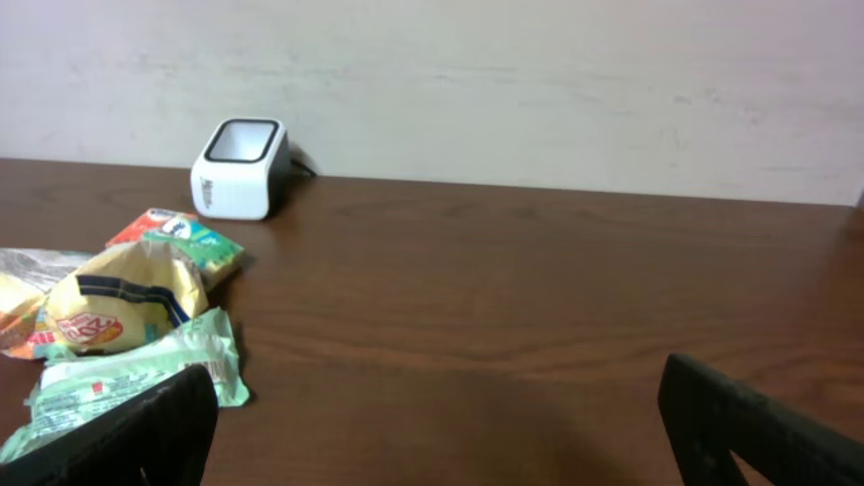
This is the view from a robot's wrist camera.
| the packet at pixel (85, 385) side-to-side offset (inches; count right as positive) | -8.0 |
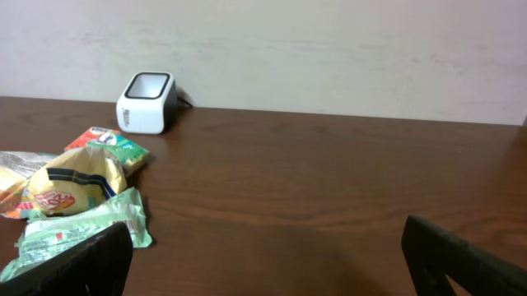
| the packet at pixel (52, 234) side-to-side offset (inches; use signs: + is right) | -8.2 |
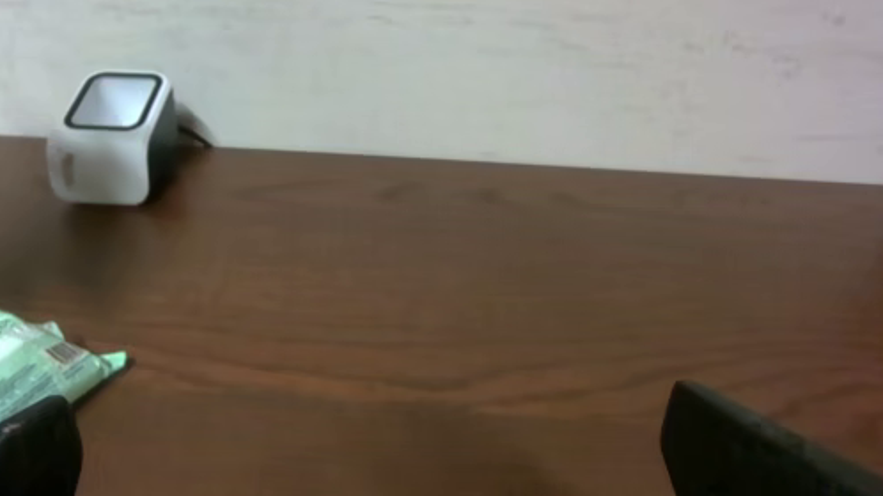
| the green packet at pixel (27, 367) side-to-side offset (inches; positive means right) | -6.7 |
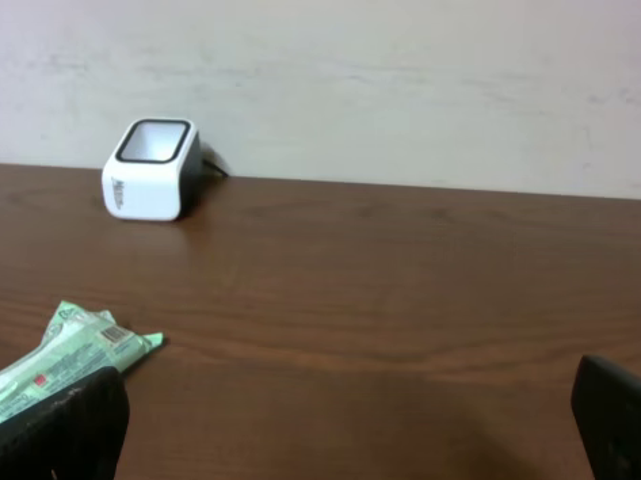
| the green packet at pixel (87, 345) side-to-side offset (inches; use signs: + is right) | -6.7 |
